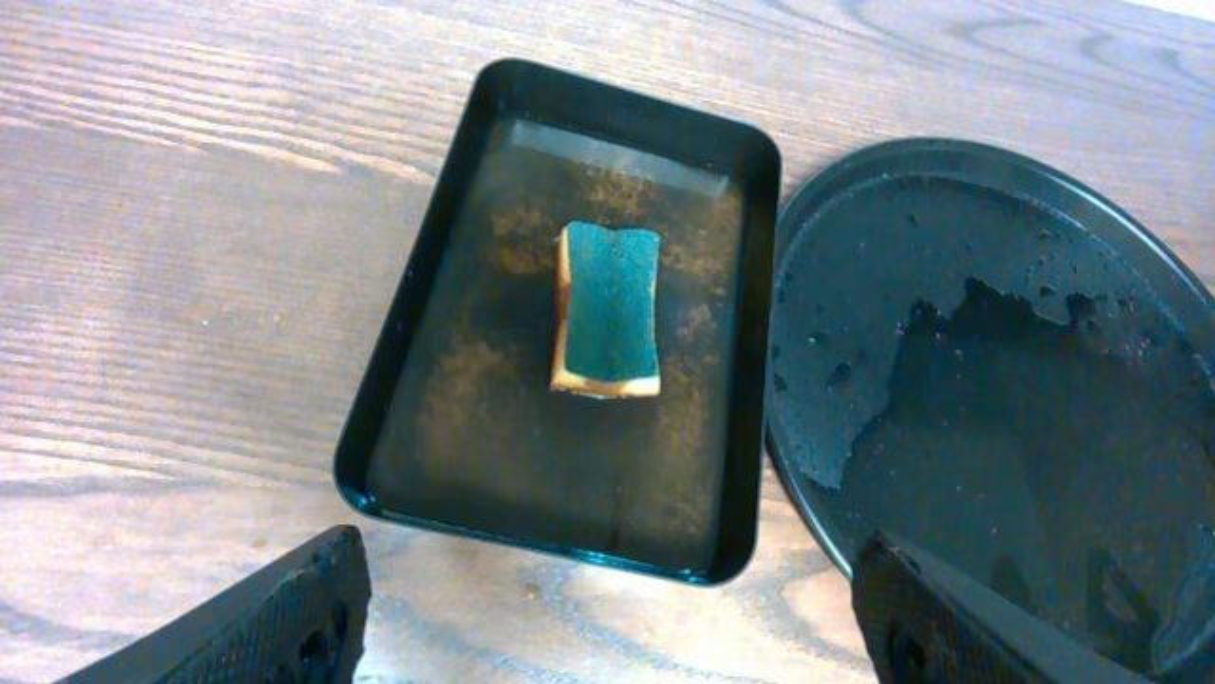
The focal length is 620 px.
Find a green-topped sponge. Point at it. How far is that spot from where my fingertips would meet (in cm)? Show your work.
Where the fingertips would meet: at (607, 561), depth ≈ 9.5 cm
Green-topped sponge: at (608, 310), depth ≈ 31.6 cm
Forward = object depth − fingertip depth = 31.6 − 9.5 = 22.1 cm
Right of the fingertips ≈ -0.2 cm
Down from the fingertips ≈ -5.0 cm
Distance = √(forward² + right² + down²) = √(22.1² + (-0.2)² + (-5.0)²) = 22.7 cm
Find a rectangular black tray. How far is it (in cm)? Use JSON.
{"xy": [411, 361], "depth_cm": 31.3}
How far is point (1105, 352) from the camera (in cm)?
41.1
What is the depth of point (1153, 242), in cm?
43.9
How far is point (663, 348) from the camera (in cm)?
34.5
